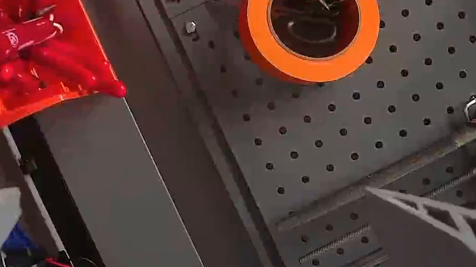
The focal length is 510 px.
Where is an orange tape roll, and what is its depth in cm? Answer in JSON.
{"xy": [303, 41], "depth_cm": 43.8}
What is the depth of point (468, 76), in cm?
46.8
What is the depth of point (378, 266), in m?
0.468
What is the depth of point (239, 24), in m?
0.454
